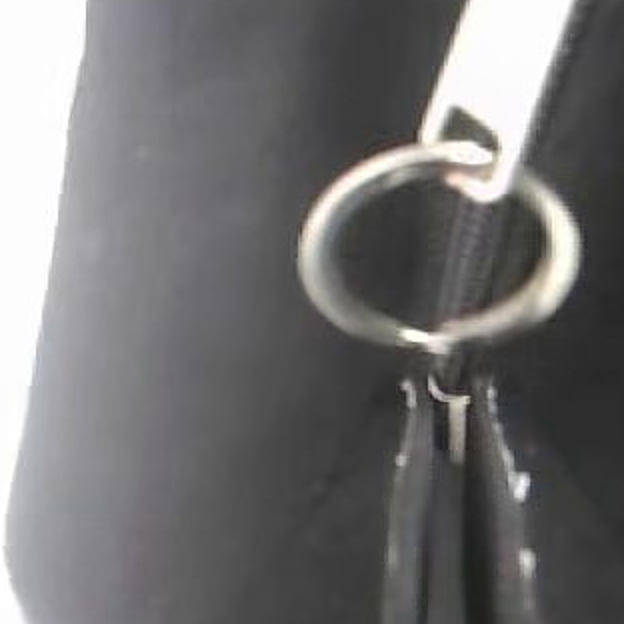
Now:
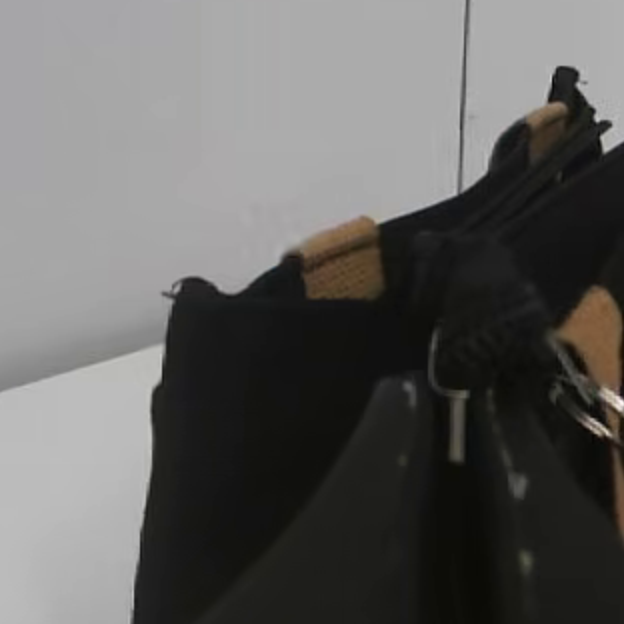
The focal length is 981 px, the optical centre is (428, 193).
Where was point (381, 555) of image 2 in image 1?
on the gripper
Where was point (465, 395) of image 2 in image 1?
on the gripper
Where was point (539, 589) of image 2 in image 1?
on the gripper
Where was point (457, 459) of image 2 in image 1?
on the gripper
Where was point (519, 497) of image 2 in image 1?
on the gripper
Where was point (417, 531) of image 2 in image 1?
on the gripper
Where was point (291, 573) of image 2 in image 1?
on the gripper
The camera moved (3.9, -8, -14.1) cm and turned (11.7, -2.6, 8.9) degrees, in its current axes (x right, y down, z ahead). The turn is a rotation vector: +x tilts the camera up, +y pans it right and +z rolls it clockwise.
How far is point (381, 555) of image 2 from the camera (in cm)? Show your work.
Same point in image 1: it moves with the camera, so can't triangulate
Depth by eye ≈ 8.0 cm
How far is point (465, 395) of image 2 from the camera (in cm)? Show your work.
Same point in image 1: it moves with the camera, so can't triangulate
Depth by eye ≈ 10.9 cm
